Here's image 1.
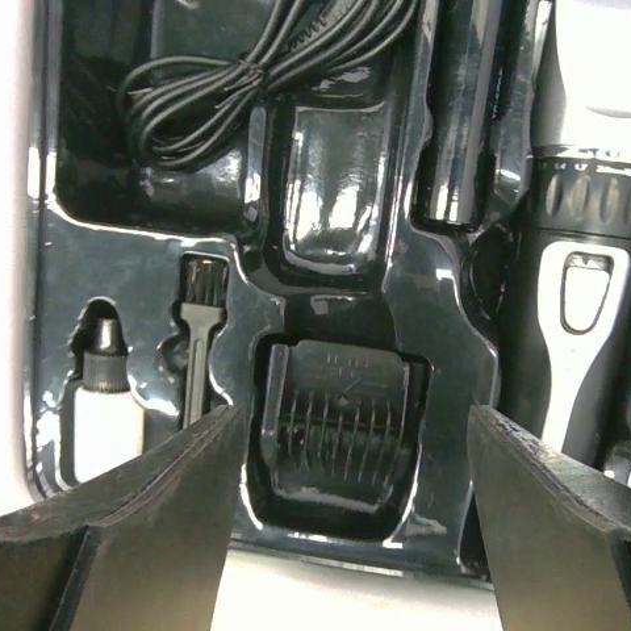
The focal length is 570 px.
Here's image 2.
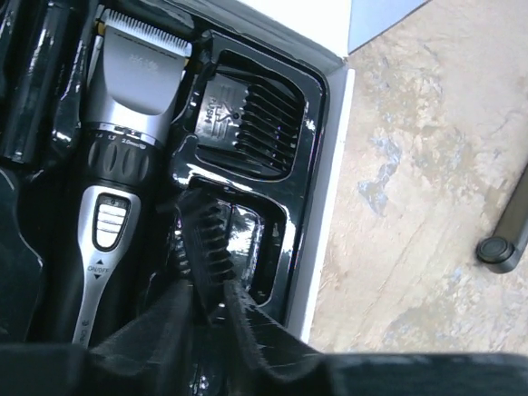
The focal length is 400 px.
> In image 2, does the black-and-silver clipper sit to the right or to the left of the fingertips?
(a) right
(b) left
(b)
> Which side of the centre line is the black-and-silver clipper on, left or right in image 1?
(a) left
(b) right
(b)
